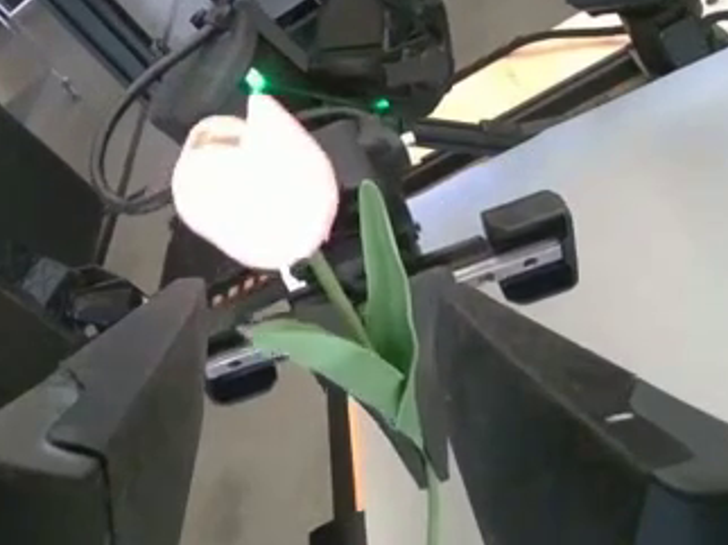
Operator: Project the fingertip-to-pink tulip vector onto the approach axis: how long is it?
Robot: ~0.058 m
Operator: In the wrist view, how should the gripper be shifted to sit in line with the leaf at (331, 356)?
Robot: right 0.011 m and down 0.067 m
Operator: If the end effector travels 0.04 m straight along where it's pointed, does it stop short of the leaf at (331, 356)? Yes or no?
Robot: yes
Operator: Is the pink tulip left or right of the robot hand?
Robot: left
